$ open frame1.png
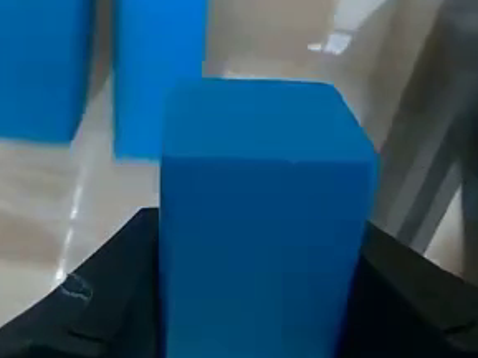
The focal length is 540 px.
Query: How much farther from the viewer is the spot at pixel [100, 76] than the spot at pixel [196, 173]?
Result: 4.0 inches
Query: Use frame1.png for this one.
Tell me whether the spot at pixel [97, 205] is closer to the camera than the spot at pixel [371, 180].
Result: no
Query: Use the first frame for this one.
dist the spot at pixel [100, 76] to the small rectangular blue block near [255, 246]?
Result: 4.6 inches
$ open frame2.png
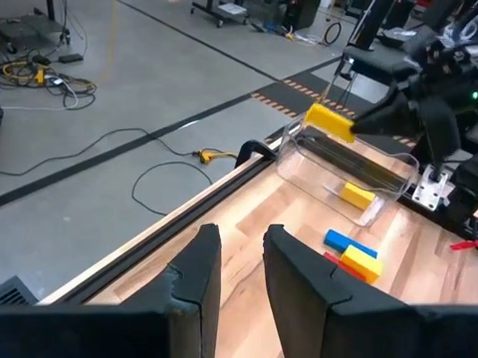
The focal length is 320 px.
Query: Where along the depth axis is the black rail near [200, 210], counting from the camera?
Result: 22.4 inches
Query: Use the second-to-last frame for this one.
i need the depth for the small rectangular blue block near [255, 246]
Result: 3.1 inches
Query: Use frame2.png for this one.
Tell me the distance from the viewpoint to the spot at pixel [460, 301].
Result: 22.4 inches
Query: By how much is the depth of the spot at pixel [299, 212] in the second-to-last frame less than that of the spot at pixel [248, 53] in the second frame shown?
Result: 145.7 inches
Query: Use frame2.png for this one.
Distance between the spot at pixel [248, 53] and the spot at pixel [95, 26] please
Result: 68.2 inches
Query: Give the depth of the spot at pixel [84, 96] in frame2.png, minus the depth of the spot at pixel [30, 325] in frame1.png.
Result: 89.6 inches
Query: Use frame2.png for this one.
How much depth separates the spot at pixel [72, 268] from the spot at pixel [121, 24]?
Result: 91.2 inches
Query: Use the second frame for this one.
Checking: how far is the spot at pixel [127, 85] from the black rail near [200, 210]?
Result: 93.2 inches
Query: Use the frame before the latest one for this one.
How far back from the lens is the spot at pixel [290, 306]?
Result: 3.3 inches
